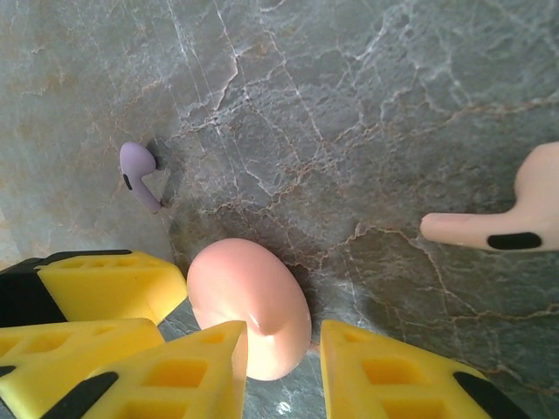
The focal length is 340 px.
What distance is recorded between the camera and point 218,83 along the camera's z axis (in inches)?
4.16

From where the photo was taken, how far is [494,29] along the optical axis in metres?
0.06

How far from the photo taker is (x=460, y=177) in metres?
0.07

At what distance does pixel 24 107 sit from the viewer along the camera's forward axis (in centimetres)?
25.3

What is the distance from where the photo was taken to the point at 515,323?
70 mm

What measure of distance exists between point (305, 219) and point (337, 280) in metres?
0.02

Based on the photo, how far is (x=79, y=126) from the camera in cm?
19.1

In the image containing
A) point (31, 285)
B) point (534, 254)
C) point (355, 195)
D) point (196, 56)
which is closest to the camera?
point (534, 254)

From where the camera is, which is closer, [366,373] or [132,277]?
[366,373]

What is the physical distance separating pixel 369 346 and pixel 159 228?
12.4 cm

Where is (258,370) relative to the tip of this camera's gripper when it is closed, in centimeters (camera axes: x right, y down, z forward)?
(-0.8, 1.6, 1.3)

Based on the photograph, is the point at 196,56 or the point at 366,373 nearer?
the point at 366,373

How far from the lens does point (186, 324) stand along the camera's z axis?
0.18 meters

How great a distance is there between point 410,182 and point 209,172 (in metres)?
0.07

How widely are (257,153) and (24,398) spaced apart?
0.09 m

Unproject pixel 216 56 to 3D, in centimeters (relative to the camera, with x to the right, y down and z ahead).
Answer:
(-2.0, -4.5, 10.2)

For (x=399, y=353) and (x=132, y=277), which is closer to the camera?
(x=399, y=353)

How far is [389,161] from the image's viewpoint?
0.08 metres

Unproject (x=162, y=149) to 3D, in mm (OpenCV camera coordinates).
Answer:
(-50, -23, 140)

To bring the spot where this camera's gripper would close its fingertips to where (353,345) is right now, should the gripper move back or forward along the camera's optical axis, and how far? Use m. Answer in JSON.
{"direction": "back", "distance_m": 0.019}

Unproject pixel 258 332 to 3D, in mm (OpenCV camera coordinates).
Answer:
(-7, 36, 97)

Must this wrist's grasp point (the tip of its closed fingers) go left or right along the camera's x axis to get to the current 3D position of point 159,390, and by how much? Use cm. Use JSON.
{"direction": "left", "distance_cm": 2.1}

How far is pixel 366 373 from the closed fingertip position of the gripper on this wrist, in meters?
0.03

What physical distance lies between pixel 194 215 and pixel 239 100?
0.06m

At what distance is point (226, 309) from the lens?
10.5 cm

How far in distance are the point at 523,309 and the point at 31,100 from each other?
0.970 feet

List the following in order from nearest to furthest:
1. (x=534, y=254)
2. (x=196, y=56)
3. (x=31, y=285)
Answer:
1. (x=534, y=254)
2. (x=196, y=56)
3. (x=31, y=285)
